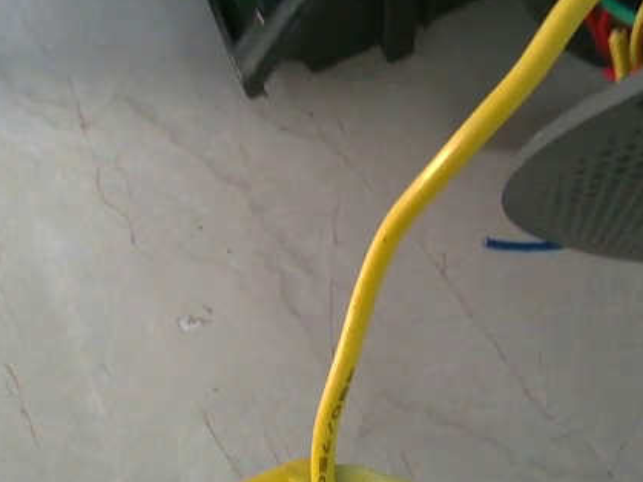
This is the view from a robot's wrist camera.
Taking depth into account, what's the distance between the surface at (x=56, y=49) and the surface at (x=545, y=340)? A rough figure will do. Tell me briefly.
The straight-line distance between the surface at (x=56, y=49) and the surface at (x=545, y=340) is 0.22 m.
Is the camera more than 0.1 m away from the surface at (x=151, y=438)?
yes
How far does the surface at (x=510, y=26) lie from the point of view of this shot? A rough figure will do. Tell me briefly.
From the viewpoint of this photo, the surface at (x=510, y=26) is 0.23 m away.
